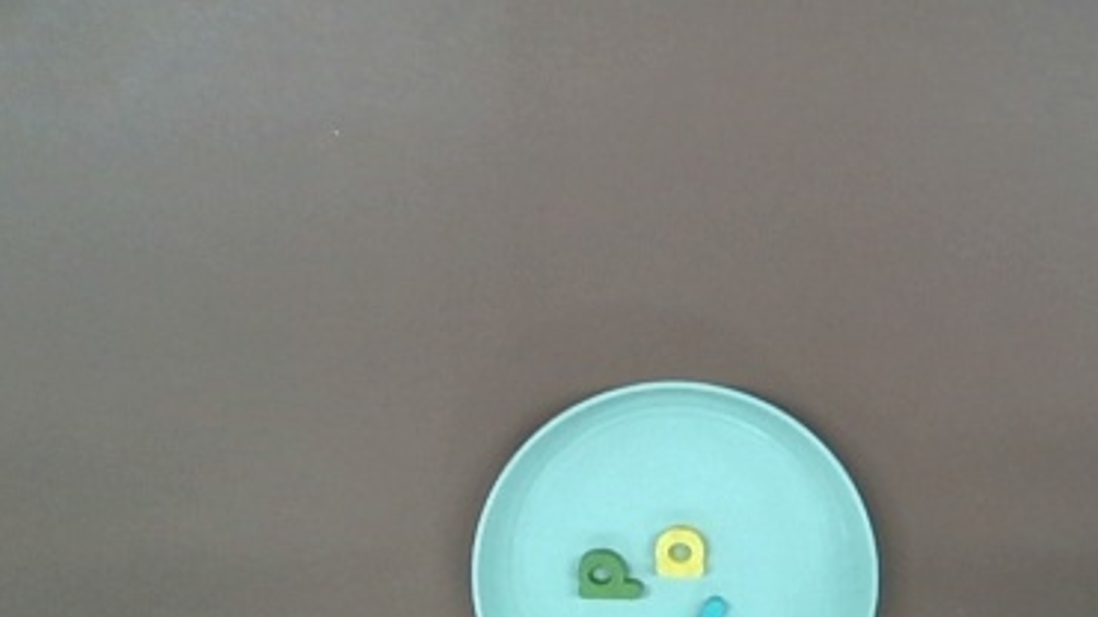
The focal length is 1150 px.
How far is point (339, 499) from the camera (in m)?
0.59
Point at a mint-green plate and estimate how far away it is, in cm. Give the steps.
Pixel: (648, 458)
Edge pixels: (473, 576), (876, 576)
Size in the image = 876 - 473 = 403 px
Real size: about 19.9 cm
Depth = focal length * real size / size in the image = 1150 * 19.9 / 403 = 56.8 cm
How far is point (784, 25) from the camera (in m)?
0.55
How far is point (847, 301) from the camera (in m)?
0.57
